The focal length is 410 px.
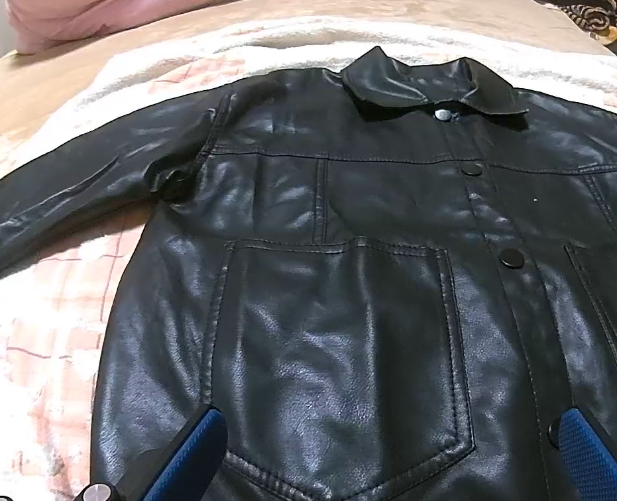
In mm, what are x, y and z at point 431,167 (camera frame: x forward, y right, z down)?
(313, 96, -68)

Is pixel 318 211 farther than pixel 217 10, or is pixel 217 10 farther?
pixel 217 10

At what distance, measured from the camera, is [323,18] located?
0.65 metres

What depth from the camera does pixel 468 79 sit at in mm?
442

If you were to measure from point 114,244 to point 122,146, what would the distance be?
12.5cm

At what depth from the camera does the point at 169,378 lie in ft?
0.62

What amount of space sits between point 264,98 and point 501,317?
0.978 feet

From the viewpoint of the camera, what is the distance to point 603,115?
1.229 feet

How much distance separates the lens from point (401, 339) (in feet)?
0.63

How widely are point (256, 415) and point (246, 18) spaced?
33.67 inches

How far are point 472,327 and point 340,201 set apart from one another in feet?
0.44

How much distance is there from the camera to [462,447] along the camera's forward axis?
0.15 metres

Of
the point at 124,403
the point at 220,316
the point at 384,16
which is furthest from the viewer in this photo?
the point at 384,16

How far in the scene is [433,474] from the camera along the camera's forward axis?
5.80 inches

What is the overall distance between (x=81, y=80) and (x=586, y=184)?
0.78 m

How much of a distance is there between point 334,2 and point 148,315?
94.6 centimetres

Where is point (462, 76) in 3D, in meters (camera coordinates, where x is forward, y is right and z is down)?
(0.457, 0.182, -0.225)

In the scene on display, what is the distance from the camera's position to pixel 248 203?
0.29 meters

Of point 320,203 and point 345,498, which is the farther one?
point 320,203

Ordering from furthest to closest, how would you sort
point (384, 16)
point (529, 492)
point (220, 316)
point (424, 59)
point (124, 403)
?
1. point (384, 16)
2. point (424, 59)
3. point (220, 316)
4. point (124, 403)
5. point (529, 492)

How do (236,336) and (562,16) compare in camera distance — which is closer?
(236,336)

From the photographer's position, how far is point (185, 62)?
1.751 feet

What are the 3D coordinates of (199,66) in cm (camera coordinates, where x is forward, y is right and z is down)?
(52.8, -16.4, -26.1)
